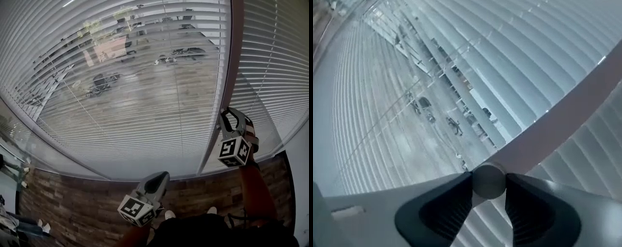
I'm wondering how far the point at <547, 190> is from the blind wand near <488, 176>. Round it. Answer in a sentence.
A string stretched from the blind wand near <488, 176> to the point at <547, 190> would measure 5 cm.
Give me the depth of the point at <500, 169>. Round it. Answer in a sentence.
The point at <500, 169> lies at roughly 11 cm from the camera.
Please verify whether the lens is less than 7 cm from the blind wand near <488, 176>. (yes/no)
No.
Camera-to-point at <490, 9> range? Round it. Answer in a sentence.
Measured from the camera, the point at <490, 9> is 20 cm away.
what is distance of the point at <443, 217> to the camera
Round it. Answer in a sentence.
The z-distance from the camera to the point at <443, 217> is 8 cm.
Estimate depth: the point at <573, 172>. Round it. Answer in a sentence.
The range from the camera to the point at <573, 172> is 12 cm.
Guess how far the point at <585, 28> is from the lens. Round it. Answer in a sentence.
The point at <585, 28> sits 13 cm from the camera.
Depth reading at the point at <376, 157>? Round it. Answer in a sentence.
The point at <376, 157> appears at a camera distance of 24 cm.
